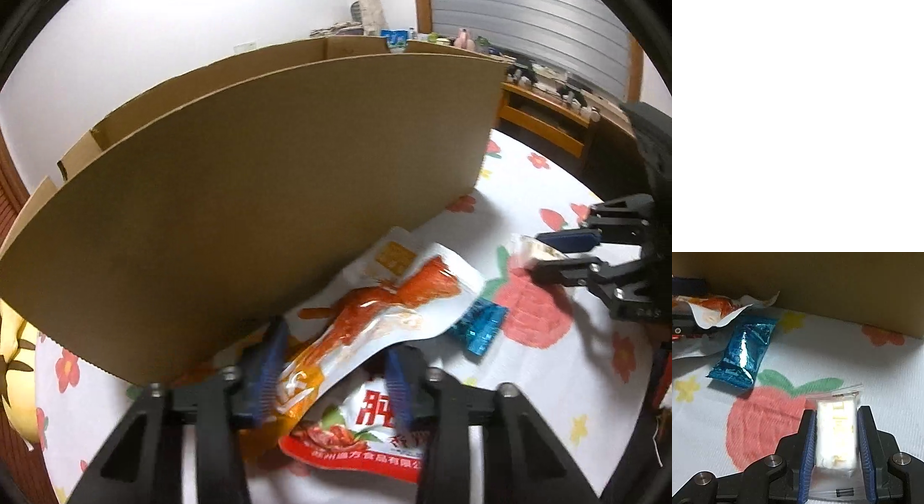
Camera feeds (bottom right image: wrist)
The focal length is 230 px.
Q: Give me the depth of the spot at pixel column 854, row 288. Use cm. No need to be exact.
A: About 15 cm
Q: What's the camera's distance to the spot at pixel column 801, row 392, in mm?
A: About 147 mm
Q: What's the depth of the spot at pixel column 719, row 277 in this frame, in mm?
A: About 209 mm
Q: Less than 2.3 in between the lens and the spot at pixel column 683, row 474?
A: Nope
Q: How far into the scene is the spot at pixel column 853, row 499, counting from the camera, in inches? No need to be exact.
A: About 4 in
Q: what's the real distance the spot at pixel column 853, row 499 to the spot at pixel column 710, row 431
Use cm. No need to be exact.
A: About 10 cm
